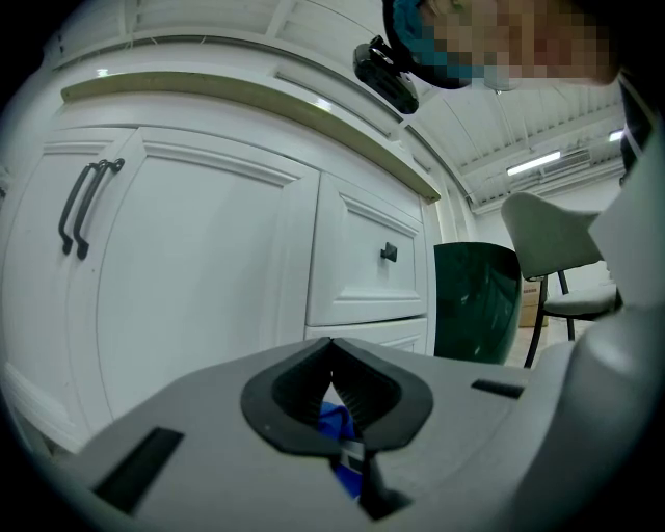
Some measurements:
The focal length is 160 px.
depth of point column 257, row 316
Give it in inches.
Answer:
about 6.1 in
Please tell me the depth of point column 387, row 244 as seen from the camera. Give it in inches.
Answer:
about 10.0 in
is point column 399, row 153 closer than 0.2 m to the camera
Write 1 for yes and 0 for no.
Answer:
0
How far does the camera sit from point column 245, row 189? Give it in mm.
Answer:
about 166 mm
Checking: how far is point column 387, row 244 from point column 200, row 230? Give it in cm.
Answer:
about 26.3 cm
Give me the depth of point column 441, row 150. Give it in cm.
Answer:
about 203.5 cm
